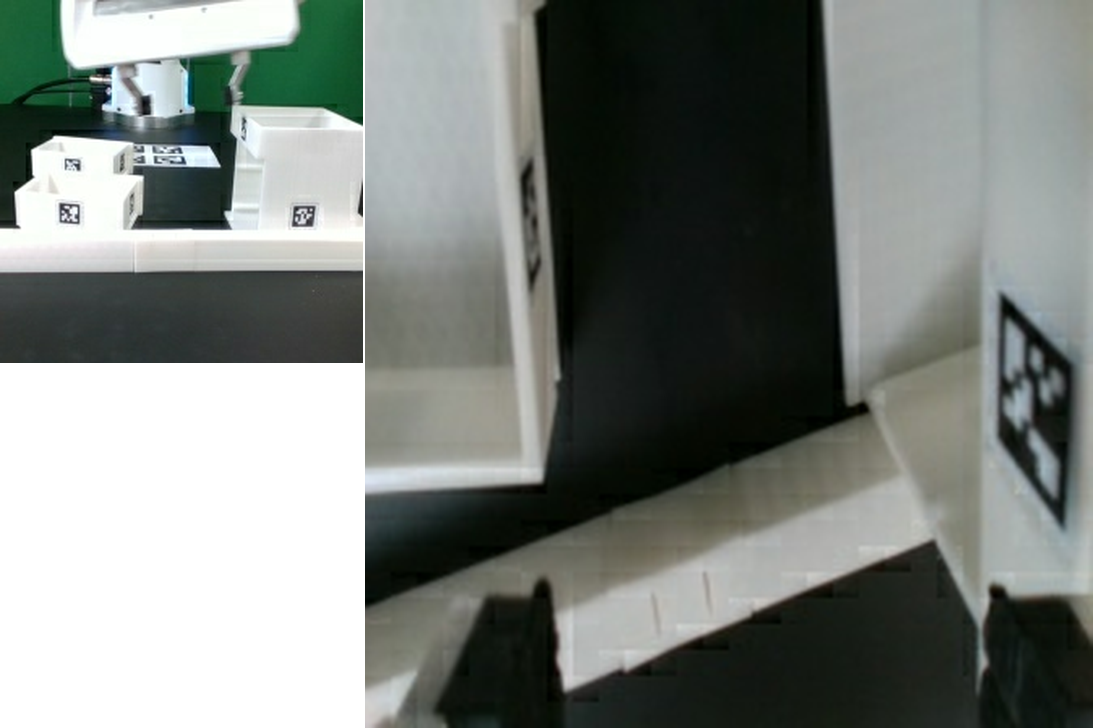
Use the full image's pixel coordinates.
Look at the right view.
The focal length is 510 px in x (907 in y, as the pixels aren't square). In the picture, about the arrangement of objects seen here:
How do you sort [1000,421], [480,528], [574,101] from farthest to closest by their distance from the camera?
1. [480,528]
2. [574,101]
3. [1000,421]

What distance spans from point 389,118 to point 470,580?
0.102 m

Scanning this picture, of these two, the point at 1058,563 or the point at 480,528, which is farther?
the point at 480,528

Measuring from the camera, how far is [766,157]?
0.629 feet

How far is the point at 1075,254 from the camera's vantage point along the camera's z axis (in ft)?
0.396

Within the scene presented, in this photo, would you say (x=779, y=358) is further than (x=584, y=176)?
Yes

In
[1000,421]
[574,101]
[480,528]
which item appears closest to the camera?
[1000,421]

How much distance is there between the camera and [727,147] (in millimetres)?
189

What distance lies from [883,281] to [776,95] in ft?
0.206

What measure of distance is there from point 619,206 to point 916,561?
0.165 meters

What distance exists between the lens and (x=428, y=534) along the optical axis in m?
0.204

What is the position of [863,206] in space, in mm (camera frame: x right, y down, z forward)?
(51, -34, 202)

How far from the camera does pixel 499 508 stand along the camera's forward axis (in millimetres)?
206

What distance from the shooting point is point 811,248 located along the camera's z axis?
20.3cm

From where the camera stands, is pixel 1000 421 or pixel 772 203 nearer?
pixel 1000 421

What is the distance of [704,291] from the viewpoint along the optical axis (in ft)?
0.655

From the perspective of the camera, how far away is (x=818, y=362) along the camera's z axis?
0.215 meters

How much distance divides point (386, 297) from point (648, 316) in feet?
0.297

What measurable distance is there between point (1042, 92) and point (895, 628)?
0.171 metres

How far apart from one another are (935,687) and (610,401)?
18.7cm

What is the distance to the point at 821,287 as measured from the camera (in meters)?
0.207

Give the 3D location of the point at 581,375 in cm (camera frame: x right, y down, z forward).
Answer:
(-5.9, 0.4, 20.0)

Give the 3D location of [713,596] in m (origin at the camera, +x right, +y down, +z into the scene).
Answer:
(-0.008, 0.051, 0.197)
